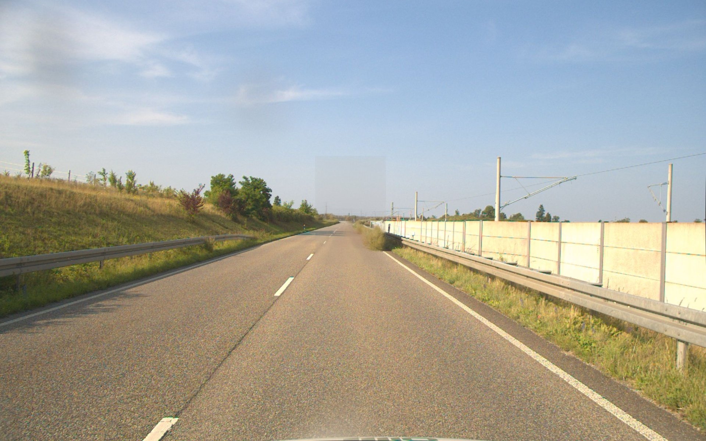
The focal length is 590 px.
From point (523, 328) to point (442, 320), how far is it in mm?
1326

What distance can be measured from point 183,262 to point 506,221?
2391 cm

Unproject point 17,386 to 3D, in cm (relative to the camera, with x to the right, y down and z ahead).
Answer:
(-313, 149, 545)

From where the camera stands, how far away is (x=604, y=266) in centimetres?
2604

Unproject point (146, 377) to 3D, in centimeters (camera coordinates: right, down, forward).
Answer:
(-206, 149, 577)

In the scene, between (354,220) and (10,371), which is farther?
(354,220)

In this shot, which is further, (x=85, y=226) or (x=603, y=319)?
(x=85, y=226)

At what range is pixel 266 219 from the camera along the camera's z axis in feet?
262

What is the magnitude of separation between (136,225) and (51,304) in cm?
2190

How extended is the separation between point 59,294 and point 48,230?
11836mm

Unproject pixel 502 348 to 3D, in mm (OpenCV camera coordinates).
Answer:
(1783, 1560, 7368)

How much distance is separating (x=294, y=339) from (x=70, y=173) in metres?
44.5

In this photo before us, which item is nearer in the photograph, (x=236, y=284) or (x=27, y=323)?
(x=27, y=323)

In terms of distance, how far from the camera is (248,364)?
6327 mm

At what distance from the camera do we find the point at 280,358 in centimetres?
662

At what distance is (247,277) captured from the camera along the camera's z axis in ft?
54.3

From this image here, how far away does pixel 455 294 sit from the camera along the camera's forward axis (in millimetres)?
12720

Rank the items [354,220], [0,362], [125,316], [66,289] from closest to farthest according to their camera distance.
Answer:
1. [0,362]
2. [125,316]
3. [66,289]
4. [354,220]

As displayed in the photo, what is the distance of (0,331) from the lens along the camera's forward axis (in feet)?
27.5

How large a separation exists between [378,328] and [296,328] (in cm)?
119

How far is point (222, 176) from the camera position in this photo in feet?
211

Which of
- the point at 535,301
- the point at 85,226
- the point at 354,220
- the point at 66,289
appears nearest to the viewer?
the point at 535,301

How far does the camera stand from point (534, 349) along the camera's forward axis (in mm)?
7243
